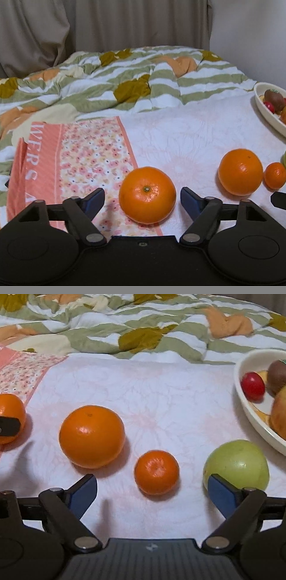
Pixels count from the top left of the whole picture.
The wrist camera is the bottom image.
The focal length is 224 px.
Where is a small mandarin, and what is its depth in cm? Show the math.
Pixel: (156, 472)
Opposite edges: (133, 473), (179, 473)
Span in pixels = 179 - 133 = 46 px
Real span: about 3.6 cm
Depth = focal length * real span / span in pixels = 224 * 3.6 / 46 = 17.5 cm
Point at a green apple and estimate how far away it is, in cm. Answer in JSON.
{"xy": [236, 466], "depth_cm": 15.5}
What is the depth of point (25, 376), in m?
0.295
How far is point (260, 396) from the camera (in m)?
0.244
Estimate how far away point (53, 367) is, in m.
0.310
